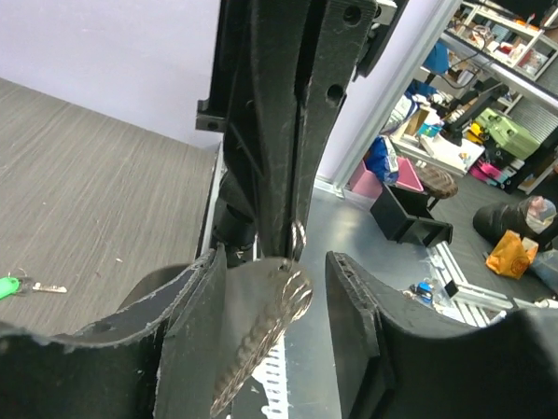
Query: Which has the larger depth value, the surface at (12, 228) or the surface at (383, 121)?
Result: The surface at (383, 121) is the farther one.
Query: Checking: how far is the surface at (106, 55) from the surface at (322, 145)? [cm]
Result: 68.9 cm
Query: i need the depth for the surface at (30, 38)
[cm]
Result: Roughly 67.6 cm.
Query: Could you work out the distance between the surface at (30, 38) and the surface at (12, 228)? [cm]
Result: It's about 42.0 cm.
